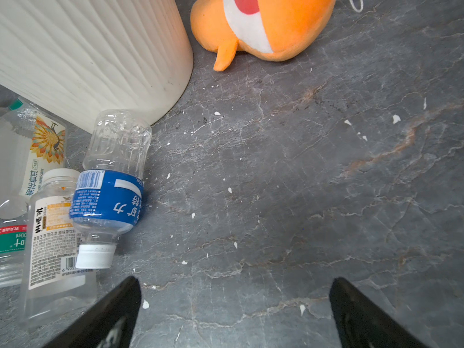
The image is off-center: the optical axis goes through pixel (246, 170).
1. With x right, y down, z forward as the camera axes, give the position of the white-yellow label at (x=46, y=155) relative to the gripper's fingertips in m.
[-0.254, -0.075, 0.168]
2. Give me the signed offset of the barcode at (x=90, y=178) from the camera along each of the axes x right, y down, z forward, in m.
[-0.144, 0.004, 0.194]
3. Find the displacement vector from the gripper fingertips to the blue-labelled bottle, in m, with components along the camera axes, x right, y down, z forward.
[-0.125, -0.024, 0.095]
